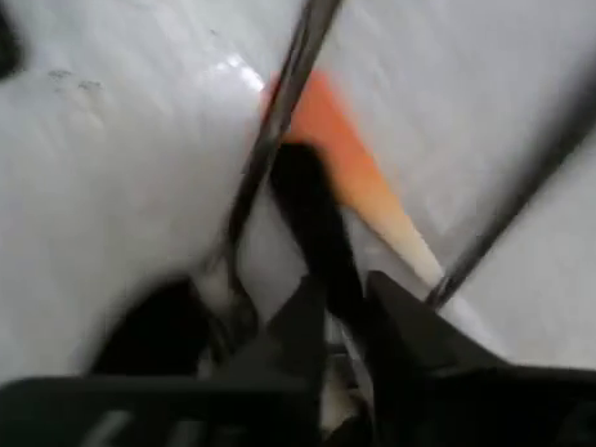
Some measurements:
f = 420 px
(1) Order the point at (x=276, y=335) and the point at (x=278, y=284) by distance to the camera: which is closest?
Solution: the point at (x=276, y=335)
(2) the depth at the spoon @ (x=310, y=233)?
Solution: 9.4 cm
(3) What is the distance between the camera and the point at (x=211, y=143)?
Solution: 8.9 cm
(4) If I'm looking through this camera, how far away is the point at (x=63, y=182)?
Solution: 8.6 cm
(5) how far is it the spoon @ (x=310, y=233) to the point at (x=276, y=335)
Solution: 2.9 cm
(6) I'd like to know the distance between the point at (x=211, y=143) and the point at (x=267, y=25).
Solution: 2.7 cm
